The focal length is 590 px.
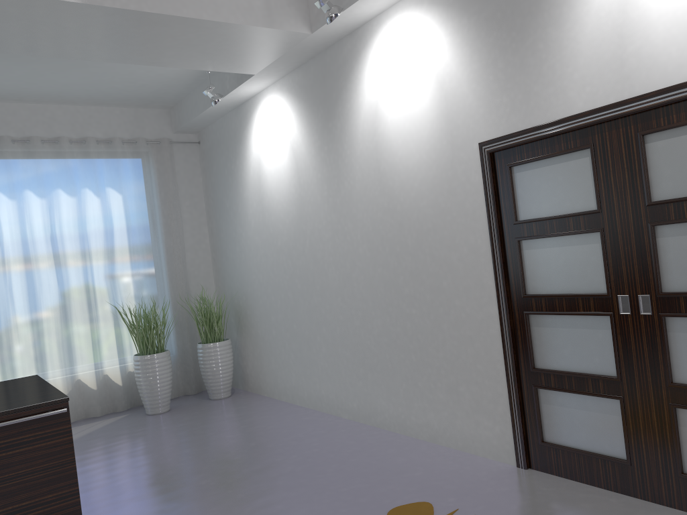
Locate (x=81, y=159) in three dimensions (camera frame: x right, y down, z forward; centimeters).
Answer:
(-295, -111, 669)

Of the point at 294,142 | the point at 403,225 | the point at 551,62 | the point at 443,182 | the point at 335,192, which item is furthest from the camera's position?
the point at 294,142

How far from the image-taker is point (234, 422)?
224 inches

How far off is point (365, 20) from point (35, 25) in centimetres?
229

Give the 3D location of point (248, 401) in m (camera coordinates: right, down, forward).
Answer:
(-1.04, 1.57, 6.49)

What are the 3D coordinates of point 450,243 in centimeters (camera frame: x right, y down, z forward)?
(73, -10, 405)

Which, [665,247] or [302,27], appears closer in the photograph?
[665,247]

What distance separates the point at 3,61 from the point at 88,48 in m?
1.38

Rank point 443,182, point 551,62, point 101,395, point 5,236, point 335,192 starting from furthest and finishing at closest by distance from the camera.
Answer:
point 101,395
point 5,236
point 335,192
point 443,182
point 551,62

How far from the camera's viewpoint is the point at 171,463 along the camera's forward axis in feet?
15.3

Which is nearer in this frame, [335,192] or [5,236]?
[335,192]

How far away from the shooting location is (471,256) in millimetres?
3903

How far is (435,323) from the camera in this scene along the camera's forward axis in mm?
4247

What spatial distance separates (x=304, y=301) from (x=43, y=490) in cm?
292

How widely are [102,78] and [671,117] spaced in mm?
5167

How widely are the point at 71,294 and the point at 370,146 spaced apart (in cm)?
393

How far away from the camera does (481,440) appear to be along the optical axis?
13.1 ft

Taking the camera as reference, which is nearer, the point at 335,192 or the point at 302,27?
the point at 302,27

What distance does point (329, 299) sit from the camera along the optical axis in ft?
17.6

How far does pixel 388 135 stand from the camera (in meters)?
4.46

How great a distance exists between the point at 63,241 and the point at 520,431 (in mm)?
5196

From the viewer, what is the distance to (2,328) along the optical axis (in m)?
6.12

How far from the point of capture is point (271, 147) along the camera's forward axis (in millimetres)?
5962
